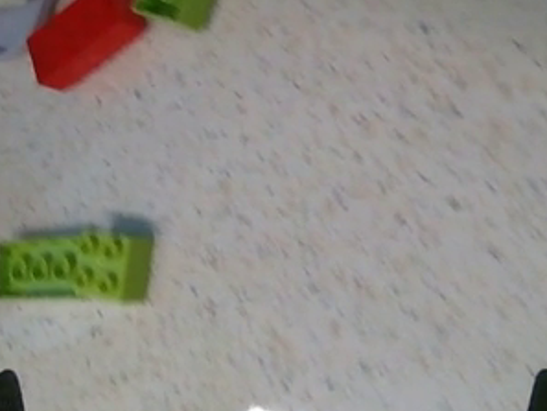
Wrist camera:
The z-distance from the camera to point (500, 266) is 27.4 centimetres.
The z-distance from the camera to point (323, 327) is 31.0 centimetres.
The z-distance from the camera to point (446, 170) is 28.7 centimetres.
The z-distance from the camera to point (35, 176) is 40.8 centimetres.
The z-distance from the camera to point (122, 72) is 38.1 centimetres.
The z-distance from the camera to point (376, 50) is 30.6 centimetres.
